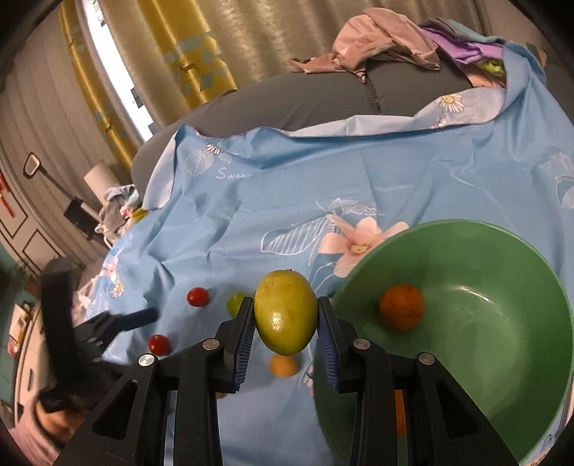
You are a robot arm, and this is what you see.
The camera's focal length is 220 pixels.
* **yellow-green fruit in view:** 1
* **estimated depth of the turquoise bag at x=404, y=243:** not visible
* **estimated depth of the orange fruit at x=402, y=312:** 158 millimeters
